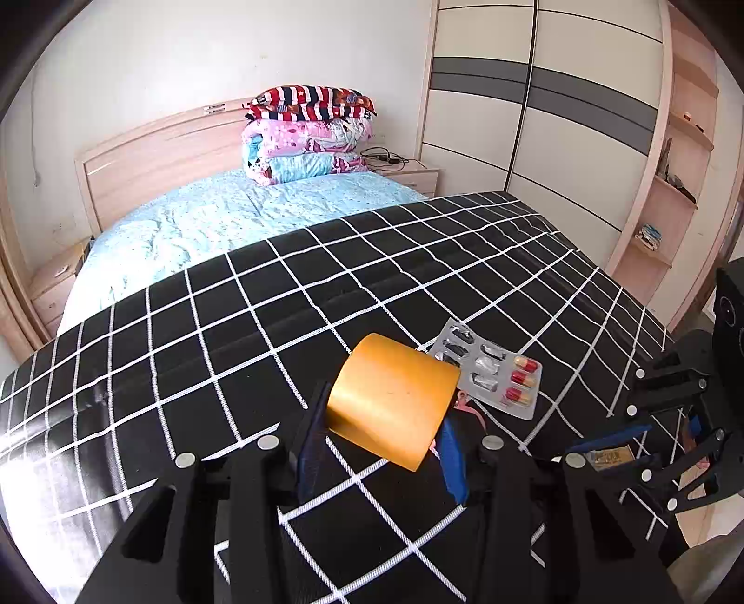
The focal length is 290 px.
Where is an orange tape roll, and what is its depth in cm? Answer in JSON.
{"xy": [391, 395], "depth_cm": 9.7}
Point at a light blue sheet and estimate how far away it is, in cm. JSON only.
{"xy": [215, 214], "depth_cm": 95.6}
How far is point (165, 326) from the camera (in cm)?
19.4
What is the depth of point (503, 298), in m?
0.266
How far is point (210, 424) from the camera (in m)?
0.148
